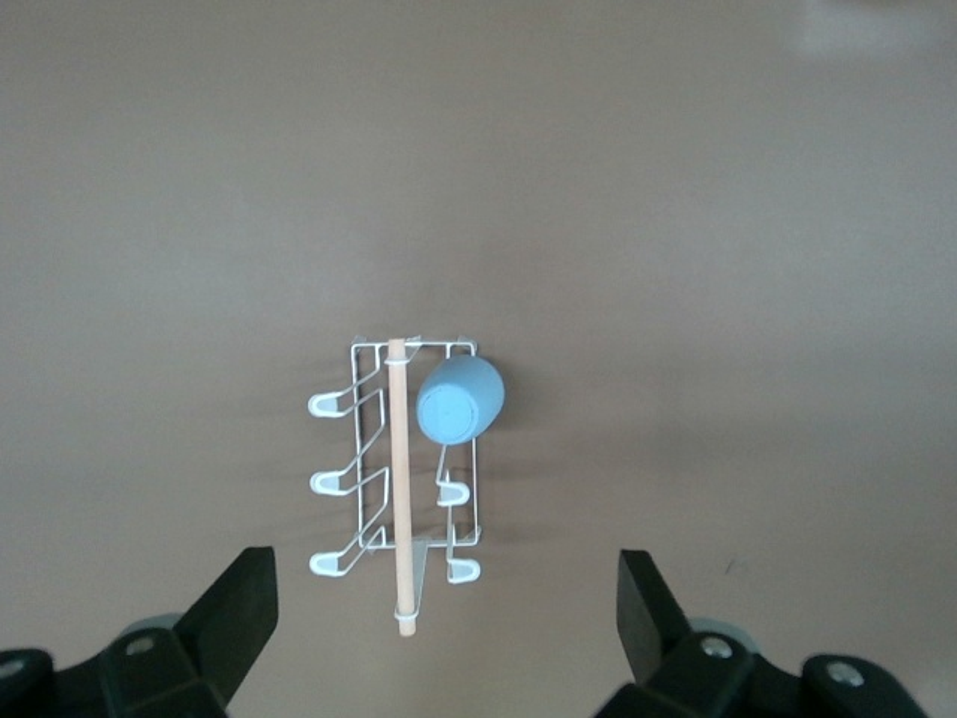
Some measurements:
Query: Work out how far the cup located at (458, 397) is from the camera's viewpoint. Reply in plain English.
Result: That's 480 mm.
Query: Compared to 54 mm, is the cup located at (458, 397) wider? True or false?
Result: true
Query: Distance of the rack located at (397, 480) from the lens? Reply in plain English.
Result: About 472 mm from the camera.
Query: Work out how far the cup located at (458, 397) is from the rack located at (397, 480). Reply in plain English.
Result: Just about 84 mm.
